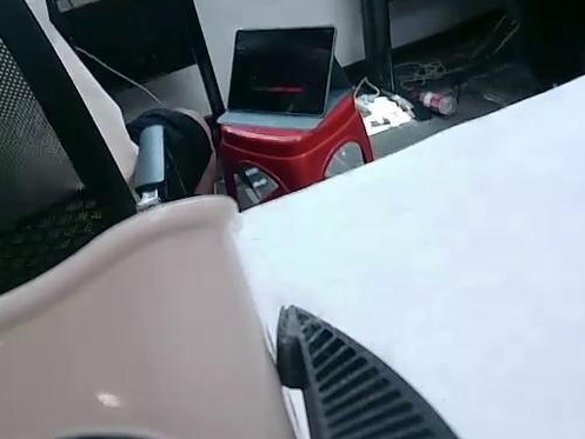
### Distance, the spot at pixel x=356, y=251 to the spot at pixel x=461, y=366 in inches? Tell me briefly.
It comes to 3.6 in.

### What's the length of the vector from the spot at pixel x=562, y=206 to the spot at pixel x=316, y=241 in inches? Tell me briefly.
My estimate is 5.5 in.

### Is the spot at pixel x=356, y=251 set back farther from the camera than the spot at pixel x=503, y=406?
yes

